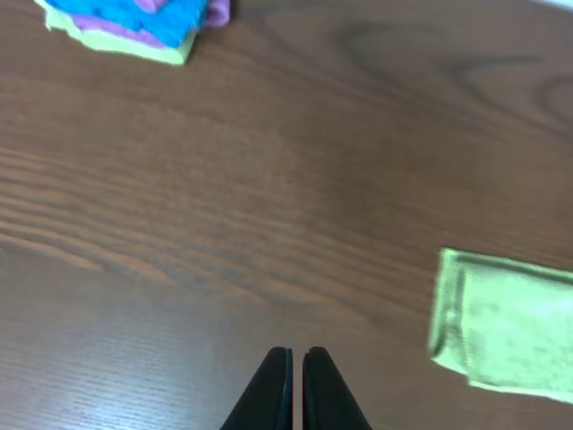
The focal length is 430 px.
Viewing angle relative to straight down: 12°
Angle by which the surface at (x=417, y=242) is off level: 0°
